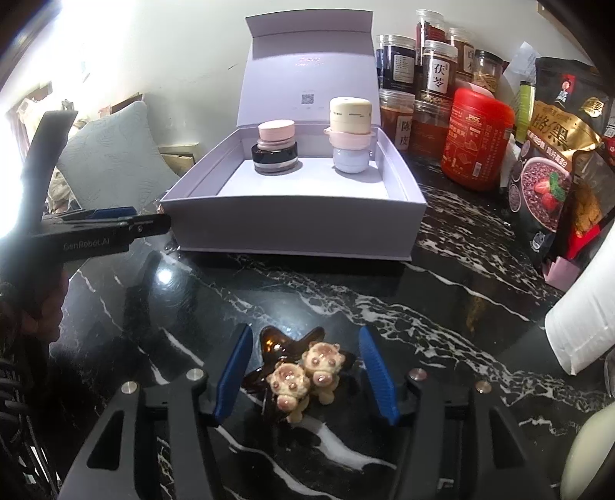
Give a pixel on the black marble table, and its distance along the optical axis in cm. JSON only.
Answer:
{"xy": [384, 300], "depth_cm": 16.9}

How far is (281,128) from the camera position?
0.271 meters

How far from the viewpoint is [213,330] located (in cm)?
15.7

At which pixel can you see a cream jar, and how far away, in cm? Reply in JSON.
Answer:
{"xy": [351, 112], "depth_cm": 23.3}

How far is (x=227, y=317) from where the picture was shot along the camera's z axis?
0.164 m

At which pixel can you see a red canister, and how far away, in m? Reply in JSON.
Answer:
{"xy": [477, 142], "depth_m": 0.230}

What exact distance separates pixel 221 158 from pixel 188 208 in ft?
0.473

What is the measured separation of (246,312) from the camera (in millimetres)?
167

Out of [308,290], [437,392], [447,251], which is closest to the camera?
[437,392]

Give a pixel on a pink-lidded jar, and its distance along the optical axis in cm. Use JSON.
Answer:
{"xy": [277, 133], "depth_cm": 27.5}

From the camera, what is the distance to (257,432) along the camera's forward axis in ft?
0.360

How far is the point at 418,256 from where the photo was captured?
0.648ft

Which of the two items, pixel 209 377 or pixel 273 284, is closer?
pixel 209 377

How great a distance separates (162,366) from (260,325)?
81 millimetres

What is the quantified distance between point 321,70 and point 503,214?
355 millimetres

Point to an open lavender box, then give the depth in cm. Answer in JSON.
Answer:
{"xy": [292, 223], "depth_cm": 17.9}

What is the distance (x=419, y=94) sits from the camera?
0.944ft

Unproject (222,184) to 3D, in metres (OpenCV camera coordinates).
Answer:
(-0.111, -0.109, 0.289)

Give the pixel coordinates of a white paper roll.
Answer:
[584, 319]

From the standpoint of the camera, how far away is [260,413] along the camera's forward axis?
0.118 meters

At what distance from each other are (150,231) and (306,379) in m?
0.164

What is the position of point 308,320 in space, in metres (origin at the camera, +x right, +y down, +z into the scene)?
(0.002, 0.038, 0.161)

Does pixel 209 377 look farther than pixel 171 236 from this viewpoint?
No
